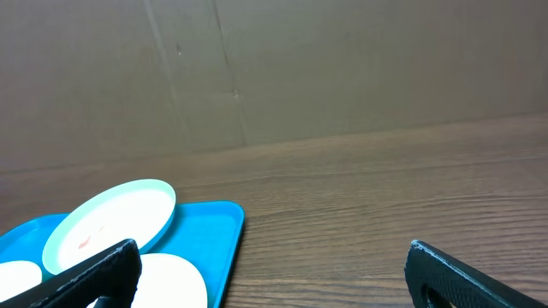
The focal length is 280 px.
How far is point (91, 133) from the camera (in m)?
0.70
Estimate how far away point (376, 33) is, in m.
0.52
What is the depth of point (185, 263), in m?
0.31
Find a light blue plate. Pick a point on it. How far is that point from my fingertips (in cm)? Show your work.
Where the fingertips would meet: pixel (270, 254), depth ≈ 9.5 cm
Light blue plate: pixel (112, 217), depth ≈ 45.2 cm
Forward = object depth - fingertip depth = 45.2 - 9.5 = 35.7 cm
Right of the fingertips ≈ -26.0 cm
Down from the fingertips ≈ 7.2 cm
Distance = √(forward² + right² + down²) = √(35.7² + (-26.0)² + 7.2²) = 44.7 cm
